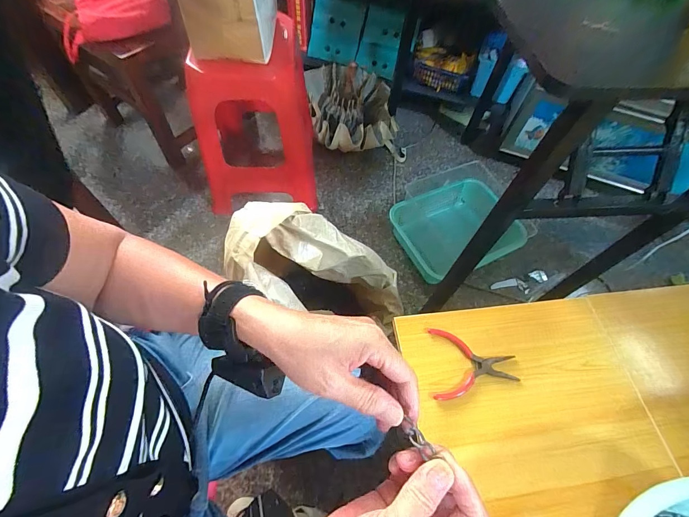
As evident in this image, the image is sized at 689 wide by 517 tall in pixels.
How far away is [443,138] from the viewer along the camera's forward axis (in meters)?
1.357

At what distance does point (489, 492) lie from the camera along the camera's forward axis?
361mm

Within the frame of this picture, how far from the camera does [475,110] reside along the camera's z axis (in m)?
1.326

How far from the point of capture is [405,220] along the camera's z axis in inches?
45.32

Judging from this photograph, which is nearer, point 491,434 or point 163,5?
point 491,434

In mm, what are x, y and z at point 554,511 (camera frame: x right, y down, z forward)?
(227, 274, 356)

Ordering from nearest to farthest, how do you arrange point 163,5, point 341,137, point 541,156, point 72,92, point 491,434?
point 491,434, point 541,156, point 163,5, point 341,137, point 72,92

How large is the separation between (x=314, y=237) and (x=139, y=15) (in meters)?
0.874

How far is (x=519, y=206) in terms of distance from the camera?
537mm

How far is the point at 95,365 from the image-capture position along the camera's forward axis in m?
0.210

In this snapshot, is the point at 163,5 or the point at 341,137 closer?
the point at 163,5

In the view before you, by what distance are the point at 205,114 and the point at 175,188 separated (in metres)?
0.371

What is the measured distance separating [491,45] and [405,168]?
1.630ft

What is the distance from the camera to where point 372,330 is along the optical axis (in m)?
0.250

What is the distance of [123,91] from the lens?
3.590 feet

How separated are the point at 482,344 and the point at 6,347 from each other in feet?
1.495

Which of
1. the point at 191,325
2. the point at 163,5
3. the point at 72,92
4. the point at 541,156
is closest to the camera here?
the point at 191,325

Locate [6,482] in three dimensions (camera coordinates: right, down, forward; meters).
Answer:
(-0.161, 0.107, 0.157)

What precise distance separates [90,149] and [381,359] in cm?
155.1

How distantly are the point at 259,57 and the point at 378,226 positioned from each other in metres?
0.611

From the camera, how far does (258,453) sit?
0.448 m

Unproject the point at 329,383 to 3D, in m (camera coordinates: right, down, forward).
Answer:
(-0.011, 0.089, 0.234)

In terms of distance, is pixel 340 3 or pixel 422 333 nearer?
pixel 422 333
